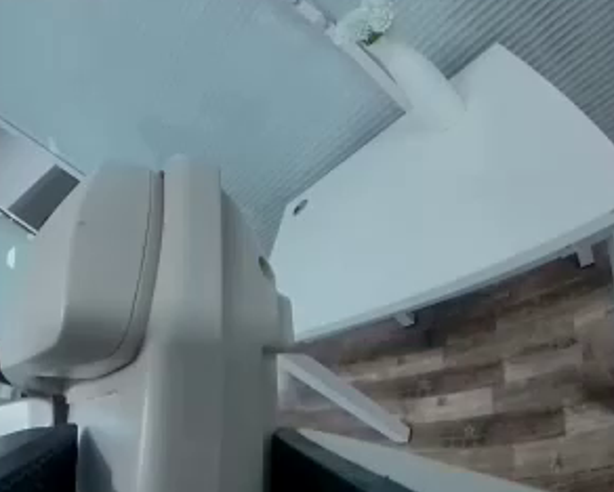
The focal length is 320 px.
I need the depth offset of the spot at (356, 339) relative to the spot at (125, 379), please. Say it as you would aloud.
One thousand four hundred seventy-seven millimetres

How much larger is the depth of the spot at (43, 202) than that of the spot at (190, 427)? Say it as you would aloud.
One thousand six hundred forty-seven millimetres

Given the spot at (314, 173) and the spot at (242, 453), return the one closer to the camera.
The spot at (242, 453)

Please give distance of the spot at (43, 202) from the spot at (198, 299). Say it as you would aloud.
Two thousand four hundred fifty millimetres

